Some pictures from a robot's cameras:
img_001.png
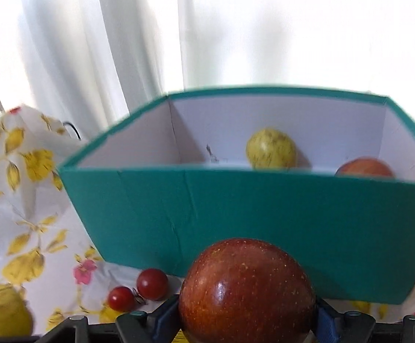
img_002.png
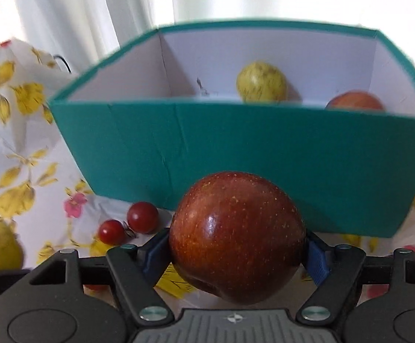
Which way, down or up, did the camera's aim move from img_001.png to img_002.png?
Down
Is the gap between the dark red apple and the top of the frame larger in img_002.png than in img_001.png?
No
